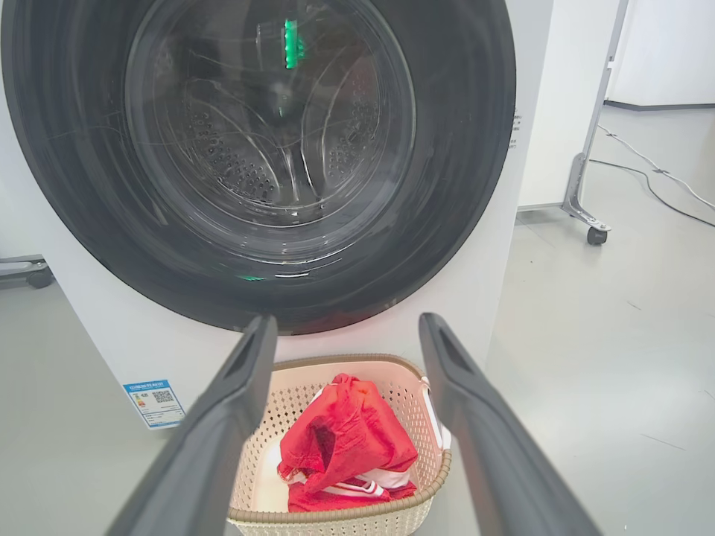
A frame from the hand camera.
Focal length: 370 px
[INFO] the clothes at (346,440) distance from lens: 393 mm.
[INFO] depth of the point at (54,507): 429 mm.
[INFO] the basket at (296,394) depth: 544 mm.
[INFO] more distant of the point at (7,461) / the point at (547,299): The point at (547,299).
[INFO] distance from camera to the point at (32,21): 296 mm.
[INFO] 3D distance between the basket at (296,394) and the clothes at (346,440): 171 mm.
